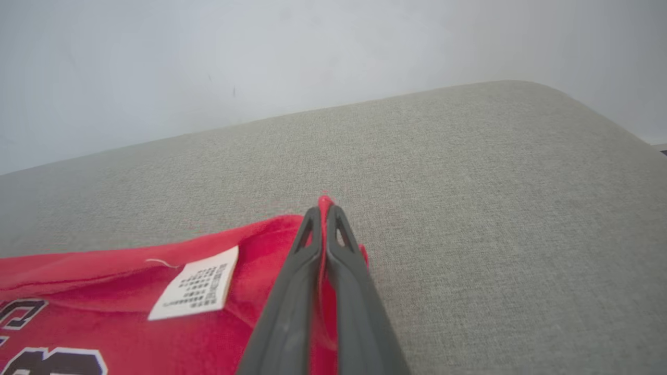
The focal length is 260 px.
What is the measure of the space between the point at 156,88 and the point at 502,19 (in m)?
0.610

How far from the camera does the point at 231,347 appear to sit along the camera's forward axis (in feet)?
0.445

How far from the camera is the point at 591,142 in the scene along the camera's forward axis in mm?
209

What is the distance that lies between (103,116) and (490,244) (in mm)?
697

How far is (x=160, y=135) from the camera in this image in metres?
0.531

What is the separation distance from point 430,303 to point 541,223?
92mm

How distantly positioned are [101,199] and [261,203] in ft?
0.617

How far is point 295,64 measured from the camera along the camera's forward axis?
0.442m

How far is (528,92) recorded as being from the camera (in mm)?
293

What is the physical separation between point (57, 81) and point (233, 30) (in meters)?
0.371

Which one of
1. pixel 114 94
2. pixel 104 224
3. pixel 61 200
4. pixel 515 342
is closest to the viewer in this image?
pixel 515 342

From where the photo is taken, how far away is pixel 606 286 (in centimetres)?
12.6

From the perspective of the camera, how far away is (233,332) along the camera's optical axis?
0.460ft

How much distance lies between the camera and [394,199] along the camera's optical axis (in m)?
0.188

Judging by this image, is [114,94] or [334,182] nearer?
[334,182]

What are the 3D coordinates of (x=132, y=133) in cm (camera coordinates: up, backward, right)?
(15.4, -52.8, -43.1)

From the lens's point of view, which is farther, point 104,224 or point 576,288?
point 104,224

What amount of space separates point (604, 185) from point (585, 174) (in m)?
0.015

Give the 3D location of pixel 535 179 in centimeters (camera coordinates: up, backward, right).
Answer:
(1.9, -18.4, 14.7)

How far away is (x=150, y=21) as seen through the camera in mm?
396

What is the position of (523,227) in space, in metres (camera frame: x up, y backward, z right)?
(-0.014, -0.157, 0.118)

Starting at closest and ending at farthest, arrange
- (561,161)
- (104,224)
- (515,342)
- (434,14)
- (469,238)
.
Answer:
(515,342) < (469,238) < (561,161) < (104,224) < (434,14)

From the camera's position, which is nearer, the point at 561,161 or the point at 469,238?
the point at 469,238
